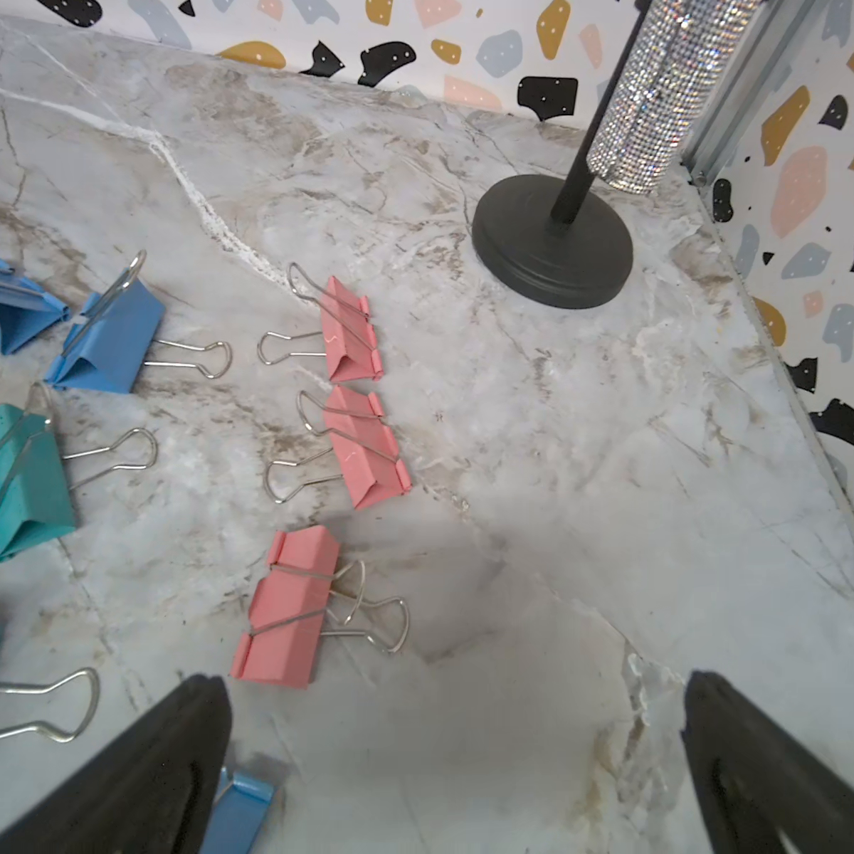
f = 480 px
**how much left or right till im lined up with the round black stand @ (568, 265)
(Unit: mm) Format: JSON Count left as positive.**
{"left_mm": -67}

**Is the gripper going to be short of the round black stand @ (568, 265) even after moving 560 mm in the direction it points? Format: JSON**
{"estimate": false}

